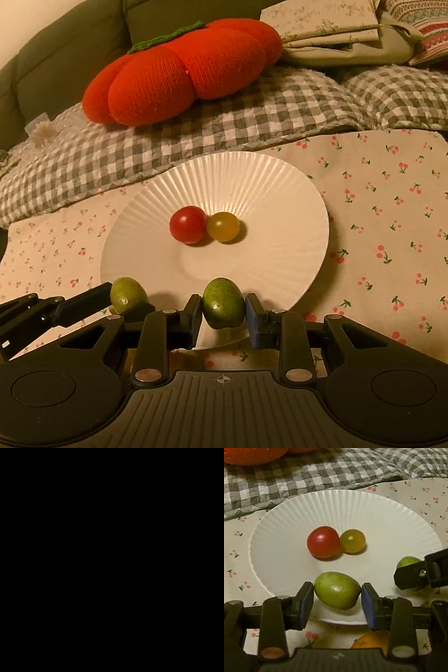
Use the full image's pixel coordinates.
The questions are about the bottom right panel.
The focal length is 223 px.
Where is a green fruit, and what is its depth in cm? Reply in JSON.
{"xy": [337, 590], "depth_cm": 14.7}
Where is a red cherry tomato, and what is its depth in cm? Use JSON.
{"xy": [323, 541], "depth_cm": 24.7}
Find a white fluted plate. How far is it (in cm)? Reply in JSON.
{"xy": [287, 519], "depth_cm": 27.5}
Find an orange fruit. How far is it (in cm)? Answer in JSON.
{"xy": [370, 642], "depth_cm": 15.4}
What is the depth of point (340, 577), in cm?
15.4
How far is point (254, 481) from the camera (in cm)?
33.4
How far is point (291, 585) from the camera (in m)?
0.198
